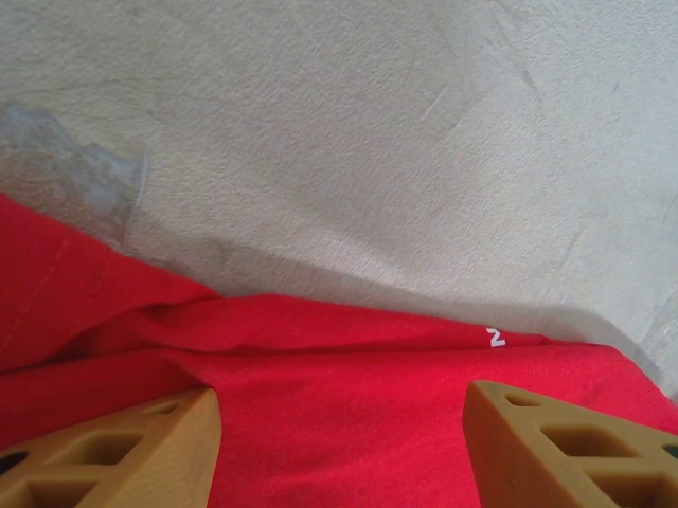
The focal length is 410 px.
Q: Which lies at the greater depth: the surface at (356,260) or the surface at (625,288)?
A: The surface at (625,288).
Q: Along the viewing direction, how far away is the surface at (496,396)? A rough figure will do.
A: About 0.08 meters.
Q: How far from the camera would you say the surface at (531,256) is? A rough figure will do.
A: About 0.14 meters.
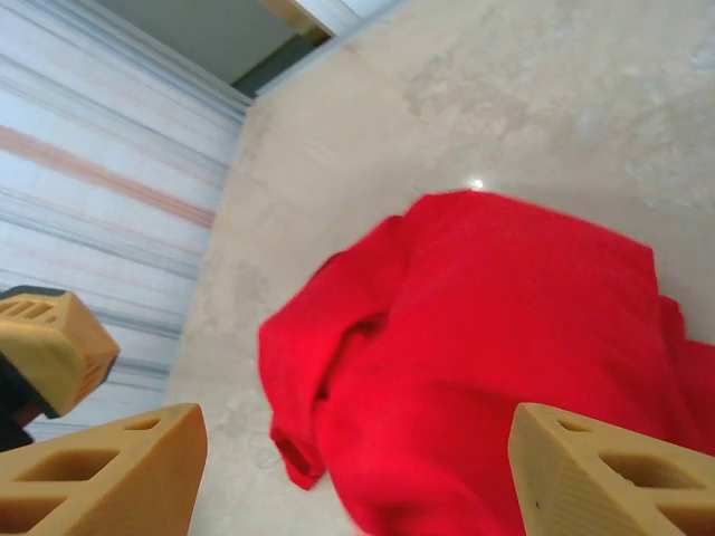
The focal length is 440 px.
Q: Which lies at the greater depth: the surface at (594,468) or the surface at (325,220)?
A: The surface at (325,220).
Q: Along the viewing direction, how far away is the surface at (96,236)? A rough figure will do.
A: About 0.74 meters.
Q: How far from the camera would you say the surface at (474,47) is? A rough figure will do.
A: About 0.43 meters.
